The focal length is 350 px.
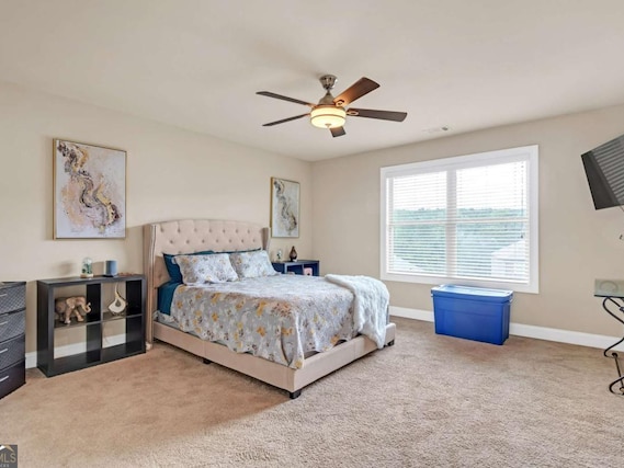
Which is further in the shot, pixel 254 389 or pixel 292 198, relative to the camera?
pixel 292 198

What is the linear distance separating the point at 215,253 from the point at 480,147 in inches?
147

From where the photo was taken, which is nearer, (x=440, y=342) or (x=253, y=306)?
(x=253, y=306)

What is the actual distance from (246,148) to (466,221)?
132 inches

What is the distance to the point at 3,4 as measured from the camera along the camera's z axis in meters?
2.02

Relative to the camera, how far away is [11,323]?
105 inches

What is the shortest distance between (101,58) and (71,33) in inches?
13.4

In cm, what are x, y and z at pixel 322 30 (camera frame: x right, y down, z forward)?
(7, -137, 235)

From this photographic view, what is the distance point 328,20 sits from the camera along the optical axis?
225cm

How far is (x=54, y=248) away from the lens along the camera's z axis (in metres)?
3.32

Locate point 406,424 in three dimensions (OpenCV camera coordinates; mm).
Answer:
(623, 1265, 2339)

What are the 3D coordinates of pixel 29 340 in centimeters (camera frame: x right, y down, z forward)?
(-262, 98, 313)

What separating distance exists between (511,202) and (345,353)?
2983 millimetres

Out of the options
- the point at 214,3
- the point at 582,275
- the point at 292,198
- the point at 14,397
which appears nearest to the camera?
the point at 214,3

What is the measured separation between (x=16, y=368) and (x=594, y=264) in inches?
224

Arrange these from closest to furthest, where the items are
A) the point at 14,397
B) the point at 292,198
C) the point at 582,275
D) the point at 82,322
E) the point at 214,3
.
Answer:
the point at 214,3
the point at 14,397
the point at 82,322
the point at 582,275
the point at 292,198

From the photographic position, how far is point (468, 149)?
482 cm

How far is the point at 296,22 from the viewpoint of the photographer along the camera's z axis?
226 centimetres

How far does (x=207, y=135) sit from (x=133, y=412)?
11.5 feet

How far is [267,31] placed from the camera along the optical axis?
2.35 m

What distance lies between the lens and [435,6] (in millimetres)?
2129

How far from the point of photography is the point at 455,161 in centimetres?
492

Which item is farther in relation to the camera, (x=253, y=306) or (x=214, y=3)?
(x=253, y=306)
